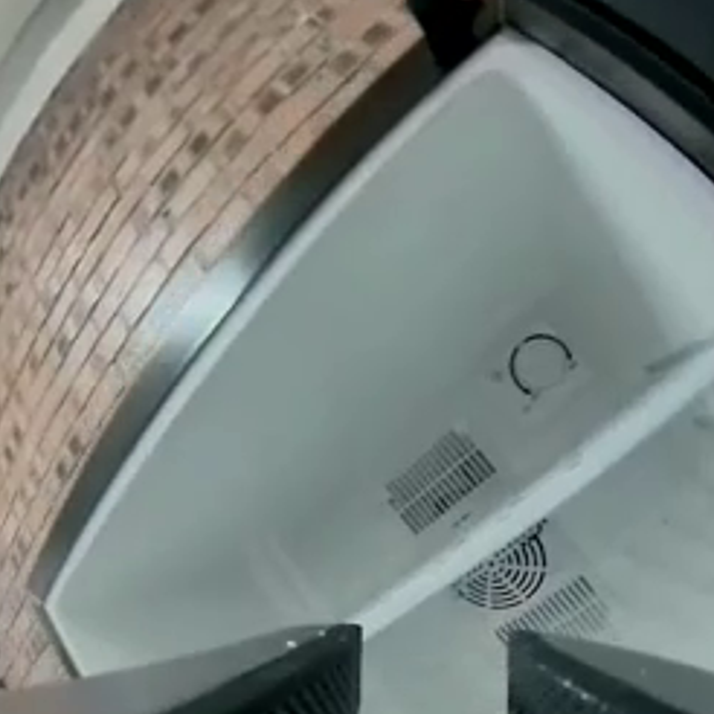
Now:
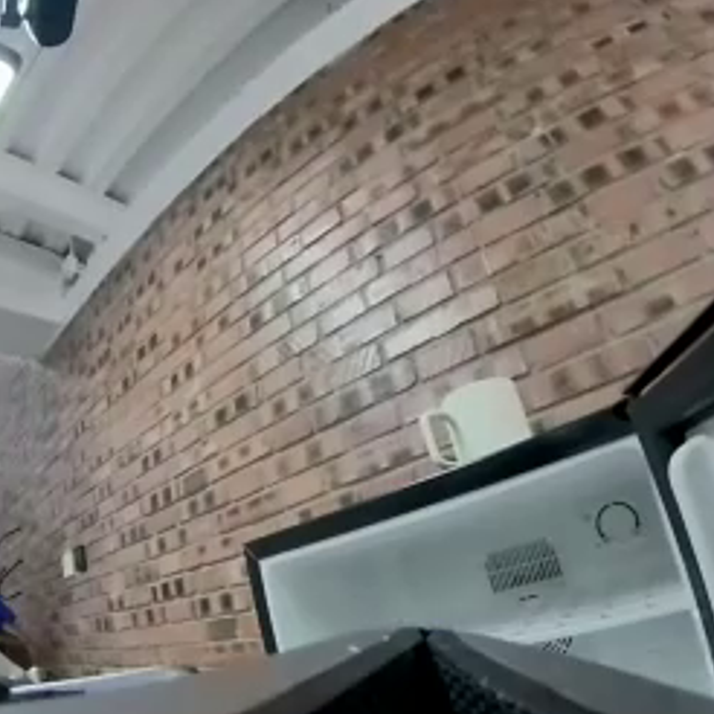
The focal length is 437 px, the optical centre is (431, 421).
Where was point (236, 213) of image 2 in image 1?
[18, 242]
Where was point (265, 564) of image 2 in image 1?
[52, 596]
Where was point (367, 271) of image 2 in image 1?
[157, 234]
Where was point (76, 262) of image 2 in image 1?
out of view
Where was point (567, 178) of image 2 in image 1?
[347, 47]
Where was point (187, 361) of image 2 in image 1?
[13, 426]
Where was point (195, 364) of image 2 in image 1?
[21, 424]
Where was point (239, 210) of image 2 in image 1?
[20, 238]
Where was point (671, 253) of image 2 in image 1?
hidden
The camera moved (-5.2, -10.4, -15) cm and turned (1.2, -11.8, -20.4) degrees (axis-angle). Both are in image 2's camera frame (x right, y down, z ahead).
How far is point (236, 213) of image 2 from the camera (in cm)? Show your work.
Same point in image 1: (18, 242)
Lens distortion: too large to triangulate
Depth by eye ≈ 106.1 cm
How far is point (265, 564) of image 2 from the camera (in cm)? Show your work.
Same point in image 1: (52, 596)
Lens distortion: too large to triangulate
Depth by eye ≈ 41.0 cm
